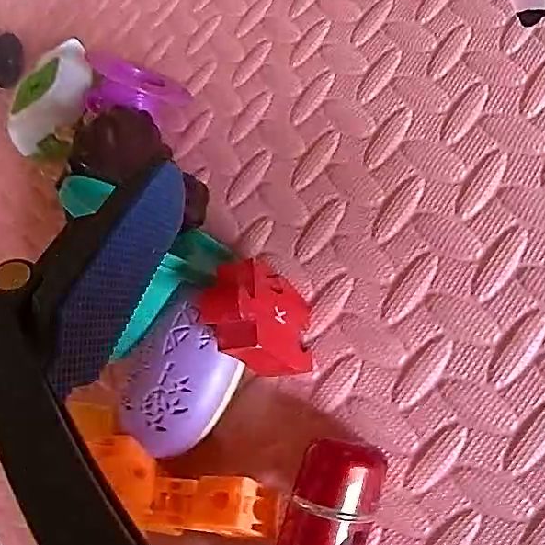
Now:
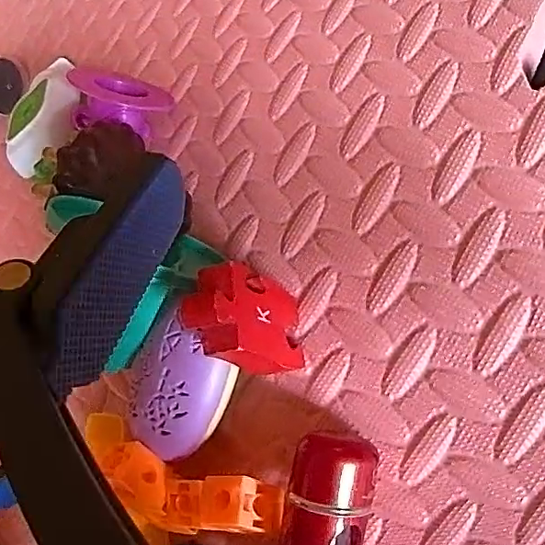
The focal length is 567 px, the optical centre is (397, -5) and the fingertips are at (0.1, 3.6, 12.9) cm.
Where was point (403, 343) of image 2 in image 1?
[418, 352]
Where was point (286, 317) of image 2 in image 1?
[298, 320]
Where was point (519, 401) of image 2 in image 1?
[531, 414]
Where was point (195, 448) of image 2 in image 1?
[190, 446]
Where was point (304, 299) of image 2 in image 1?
[317, 303]
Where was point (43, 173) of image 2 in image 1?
[47, 151]
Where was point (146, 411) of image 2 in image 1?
[142, 405]
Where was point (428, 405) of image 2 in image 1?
[439, 415]
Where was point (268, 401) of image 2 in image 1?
[269, 403]
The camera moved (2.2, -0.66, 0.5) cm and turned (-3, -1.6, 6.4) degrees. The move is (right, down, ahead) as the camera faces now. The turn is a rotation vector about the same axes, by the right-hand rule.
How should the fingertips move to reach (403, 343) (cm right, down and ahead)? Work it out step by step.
In image 1: (418, 352)
Lens distortion: too large to triangulate
Depth ≈ 16.1 cm
Right of the camera ≈ 0.2 cm
Down from the camera ≈ 11.4 cm
Offset = (right, down, depth) − fingertips = (0.2, 11.4, 16.1) − (0.1, 3.6, 12.9) = (0.1, 7.8, 3.2) cm
If I closed now, would that point be between the fingertips? no
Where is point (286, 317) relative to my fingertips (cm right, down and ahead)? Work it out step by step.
In image 1: (298, 320)
Lens distortion: too large to triangulate
Depth ≈ 17.2 cm
Right of the camera ≈ -3.9 cm
Down from the camera ≈ 11.2 cm
Offset = (right, down, depth) − fingertips = (-3.9, 11.2, 17.2) − (0.1, 3.6, 12.9) = (-4.0, 7.6, 4.3) cm
If I closed now, would that point be between the fingertips? no
